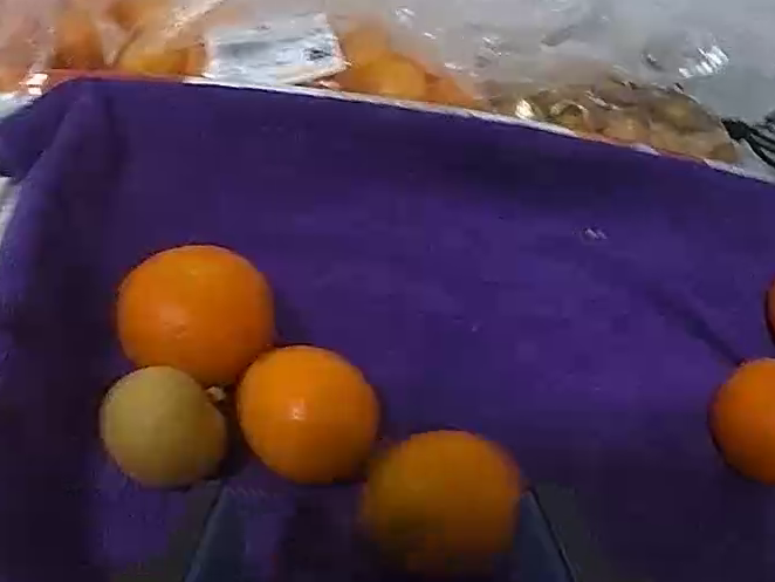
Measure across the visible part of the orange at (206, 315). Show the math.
Actual size ≈ 3.9 cm
Opposite edges: (116, 315), (273, 315)
Apparent size = 273 - 116 = 157 px
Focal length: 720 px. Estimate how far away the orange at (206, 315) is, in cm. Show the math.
Depth = focal length · actual size / apparent size = 720 · 3.9 / 157 = 17.9 cm
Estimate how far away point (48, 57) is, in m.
0.24
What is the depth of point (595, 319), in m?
0.24
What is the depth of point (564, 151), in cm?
28.0
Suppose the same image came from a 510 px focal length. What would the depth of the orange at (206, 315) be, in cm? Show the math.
Depth = focal length · actual size / apparent size = 510 · 3.9 / 157 = 12.7 cm
